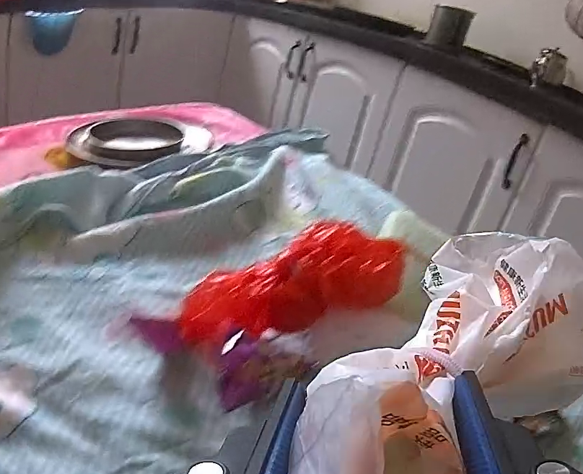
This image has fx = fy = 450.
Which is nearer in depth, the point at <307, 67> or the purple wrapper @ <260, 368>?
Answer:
the purple wrapper @ <260, 368>
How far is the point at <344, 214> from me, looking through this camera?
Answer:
roughly 48.8 cm
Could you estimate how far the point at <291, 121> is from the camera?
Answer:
roughly 140.8 cm
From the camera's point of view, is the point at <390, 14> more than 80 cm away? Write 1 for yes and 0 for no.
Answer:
1
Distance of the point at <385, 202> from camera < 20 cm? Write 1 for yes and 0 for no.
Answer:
0
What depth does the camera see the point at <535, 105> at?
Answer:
roughly 77.9 cm
